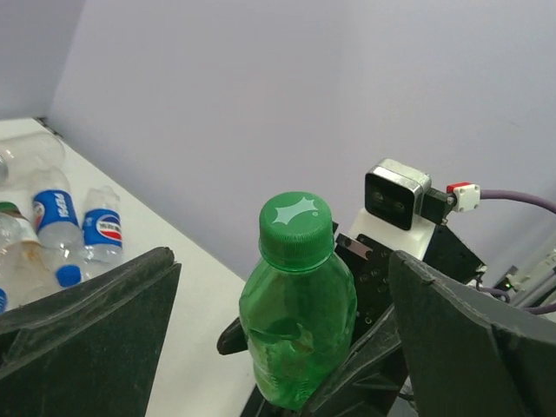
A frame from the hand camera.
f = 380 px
Give me the depth of the green bottle located at (x=296, y=304). Roughly is fine.
0.16 m or so.

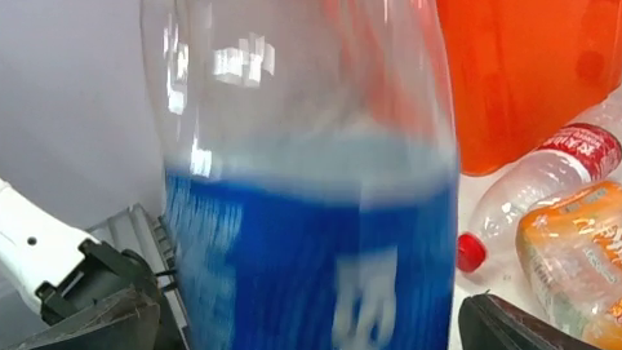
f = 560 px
Give me the depth of the red-labelled bottle located at (x=549, y=171). Roughly is fine.
0.50 m or so.

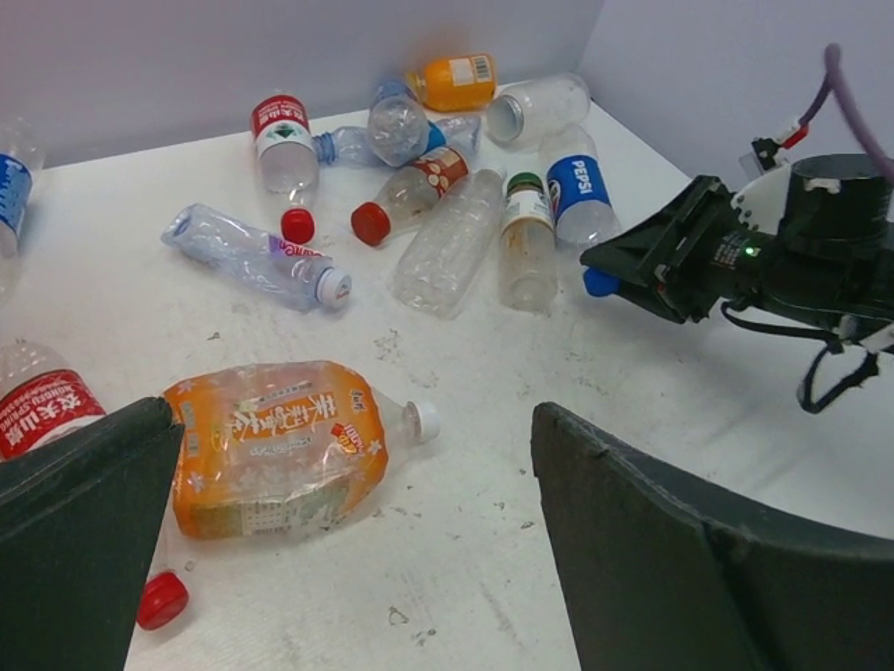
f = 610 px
Give me the depth of the loose red cap located at (x=161, y=600). Roughly is fine.
0.35 m or so.

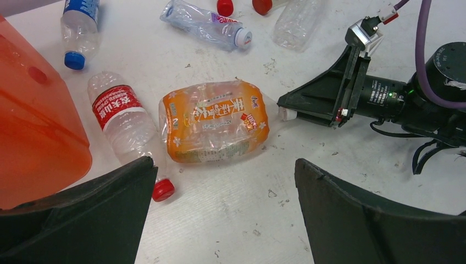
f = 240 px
Give me the depth of the blue-capped bottle located at (x=79, y=22). Roughly is fine.
0.43 m or so.

